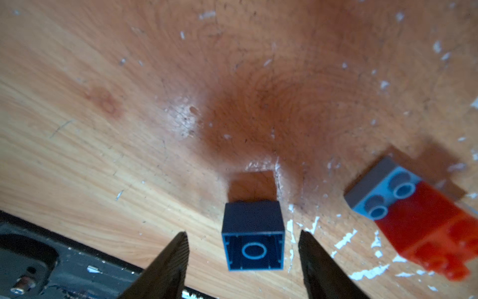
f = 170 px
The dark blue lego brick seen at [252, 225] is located 1.6 cm from the end effector's fingertips.
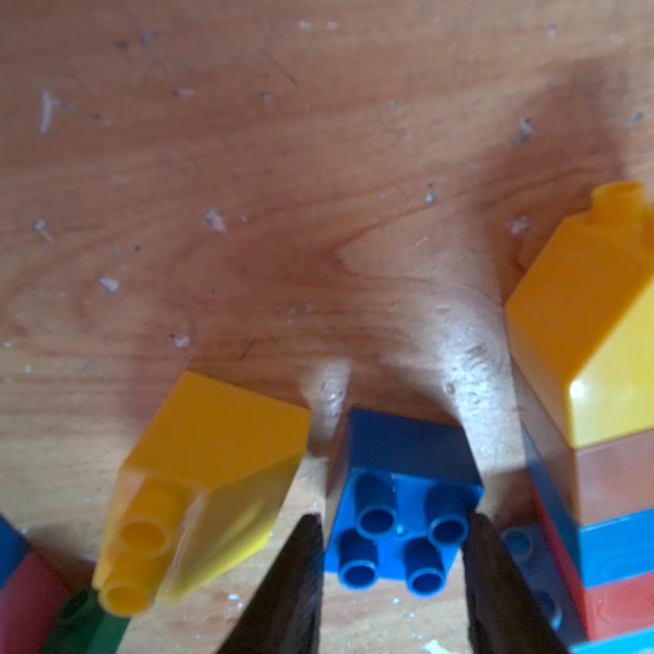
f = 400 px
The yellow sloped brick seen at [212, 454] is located 4.5 cm from the end effector's fingertips.
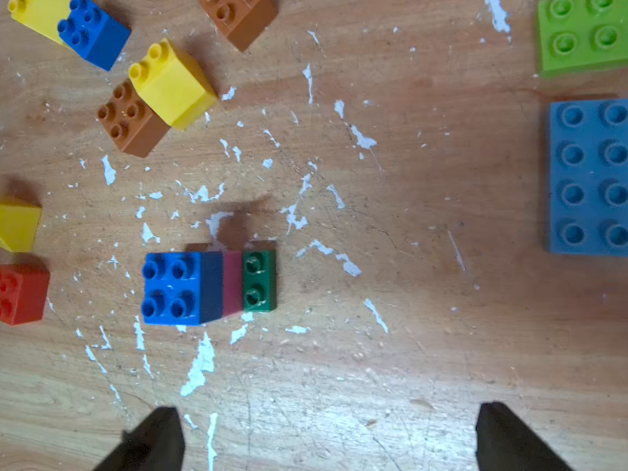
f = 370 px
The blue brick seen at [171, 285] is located 11.2 cm from the end effector's fingertips.
